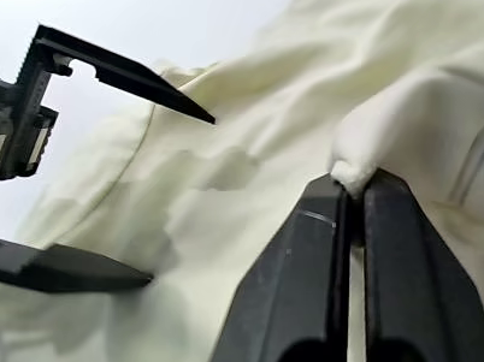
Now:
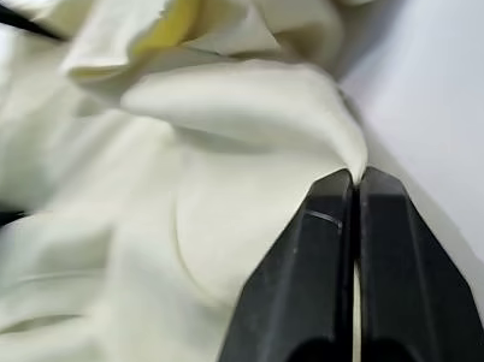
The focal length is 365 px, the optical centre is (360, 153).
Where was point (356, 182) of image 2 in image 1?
on the gripper
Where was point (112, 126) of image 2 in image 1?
[245, 229]
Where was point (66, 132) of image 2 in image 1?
[194, 219]
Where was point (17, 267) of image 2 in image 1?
out of view
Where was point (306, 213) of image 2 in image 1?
on the gripper
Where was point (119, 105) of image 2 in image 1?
hidden
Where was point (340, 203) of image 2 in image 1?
on the gripper
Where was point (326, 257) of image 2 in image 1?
on the gripper
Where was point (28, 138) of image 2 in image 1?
[152, 215]
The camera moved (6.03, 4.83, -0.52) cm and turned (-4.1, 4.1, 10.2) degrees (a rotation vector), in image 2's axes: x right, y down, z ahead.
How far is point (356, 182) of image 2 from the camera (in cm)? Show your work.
Same point in image 1: it moves with the camera, so can't triangulate
Estimated depth ≈ 9.1 cm
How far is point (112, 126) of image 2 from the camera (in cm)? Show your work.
Same point in image 1: (245, 229)
Lens distortion: small
With the camera's turn undone = (245, 229) rotated by (4.1, -4.1, -10.2) degrees = (231, 225)
Parallax in x = 231 - 112 = 119 px
Pixels from centre = 231 - 360 = -129 px
Depth = (focal length * move right - pixels from centre * move ahead) / parallax = (365 * 6.03 - (-129) * (-0.52)) / 119 = (2200.95 - 67.08) / 119 = 2133.87 / 119 = 17.9 cm
